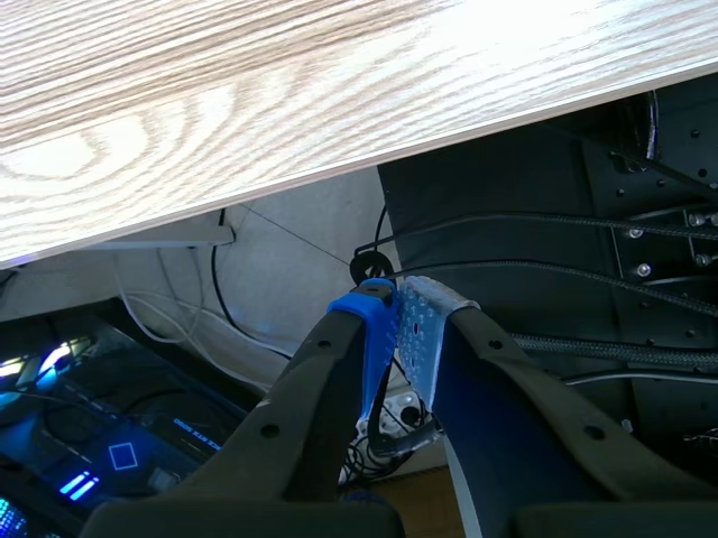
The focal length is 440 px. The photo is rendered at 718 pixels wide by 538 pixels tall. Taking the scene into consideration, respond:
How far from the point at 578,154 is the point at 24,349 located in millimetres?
902

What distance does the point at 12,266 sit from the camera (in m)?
0.16

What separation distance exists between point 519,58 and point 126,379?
893 millimetres

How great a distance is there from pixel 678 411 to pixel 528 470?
1.218 feet

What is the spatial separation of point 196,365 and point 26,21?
78.6 cm

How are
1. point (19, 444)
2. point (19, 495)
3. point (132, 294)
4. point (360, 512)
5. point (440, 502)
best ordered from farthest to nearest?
point (132, 294), point (440, 502), point (19, 444), point (19, 495), point (360, 512)

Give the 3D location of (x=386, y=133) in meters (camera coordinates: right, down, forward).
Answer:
(0.008, -0.046, 0.139)

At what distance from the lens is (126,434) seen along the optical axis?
2.238 ft

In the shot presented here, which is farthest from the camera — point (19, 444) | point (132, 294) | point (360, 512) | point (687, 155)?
point (132, 294)

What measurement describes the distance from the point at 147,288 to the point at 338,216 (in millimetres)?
428

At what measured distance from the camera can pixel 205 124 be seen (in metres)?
0.14

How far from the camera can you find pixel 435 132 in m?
0.14

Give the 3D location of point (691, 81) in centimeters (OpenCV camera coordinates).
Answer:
(24.2, -14.5, 32.1)

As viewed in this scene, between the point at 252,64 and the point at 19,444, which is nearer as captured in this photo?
the point at 252,64

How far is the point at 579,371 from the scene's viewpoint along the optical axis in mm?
348

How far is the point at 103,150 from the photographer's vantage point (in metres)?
0.15

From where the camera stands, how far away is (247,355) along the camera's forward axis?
2.974 feet

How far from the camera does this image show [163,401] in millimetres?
826

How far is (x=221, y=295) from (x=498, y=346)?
0.87 meters

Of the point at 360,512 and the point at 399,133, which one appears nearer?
the point at 360,512

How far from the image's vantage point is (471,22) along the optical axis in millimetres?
133

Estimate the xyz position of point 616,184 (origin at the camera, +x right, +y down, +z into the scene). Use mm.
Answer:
(196, -73, 337)

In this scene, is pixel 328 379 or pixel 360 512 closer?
pixel 360 512
